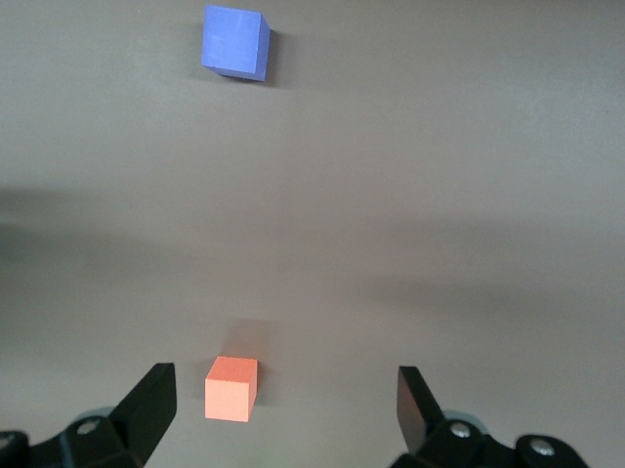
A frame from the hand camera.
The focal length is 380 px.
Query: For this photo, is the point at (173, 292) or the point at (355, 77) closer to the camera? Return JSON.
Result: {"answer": "point at (355, 77)"}
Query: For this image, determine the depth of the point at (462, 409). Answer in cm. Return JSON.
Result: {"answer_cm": 56.9}
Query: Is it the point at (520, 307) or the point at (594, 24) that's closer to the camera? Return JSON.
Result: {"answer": "point at (594, 24)"}
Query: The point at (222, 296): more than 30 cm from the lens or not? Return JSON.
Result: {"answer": true}
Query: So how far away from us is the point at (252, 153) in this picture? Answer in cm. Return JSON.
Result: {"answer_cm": 48.2}
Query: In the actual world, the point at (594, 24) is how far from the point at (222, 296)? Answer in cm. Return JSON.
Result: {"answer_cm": 57.0}
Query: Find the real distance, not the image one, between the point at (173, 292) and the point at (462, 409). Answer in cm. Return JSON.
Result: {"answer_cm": 46.4}
